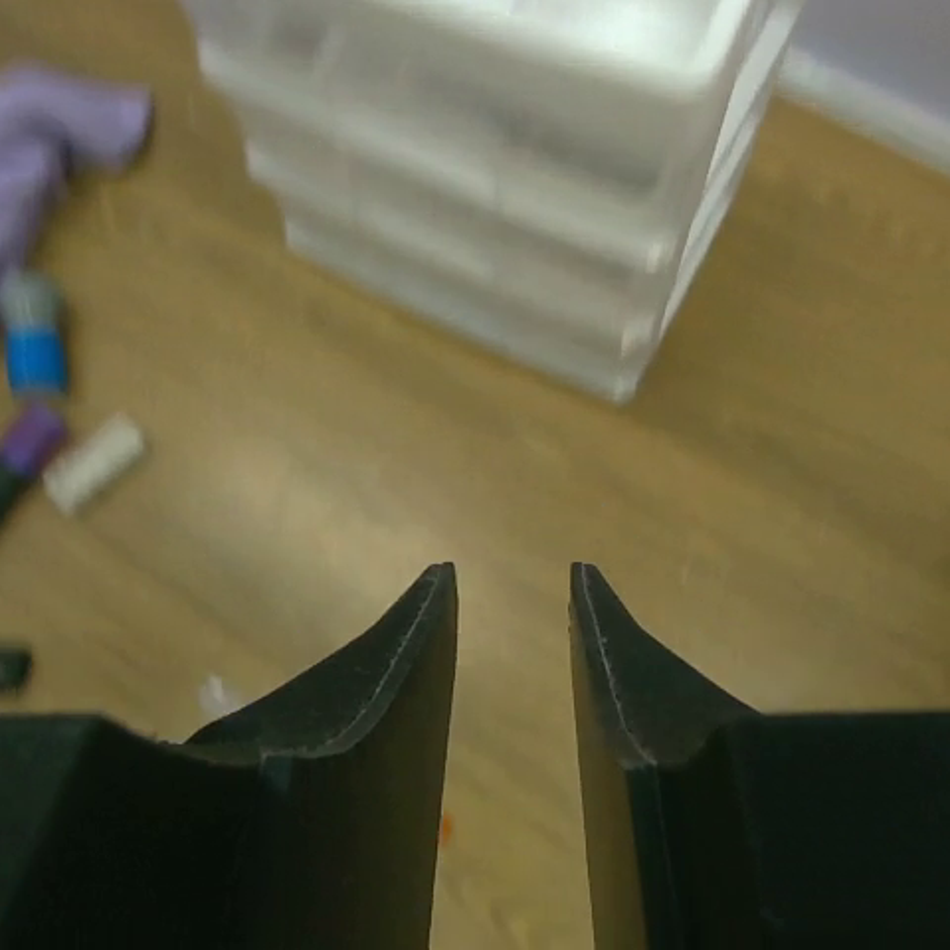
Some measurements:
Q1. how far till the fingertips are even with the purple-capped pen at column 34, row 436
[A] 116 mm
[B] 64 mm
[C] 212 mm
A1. [C] 212 mm

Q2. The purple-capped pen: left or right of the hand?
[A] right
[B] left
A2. [B] left

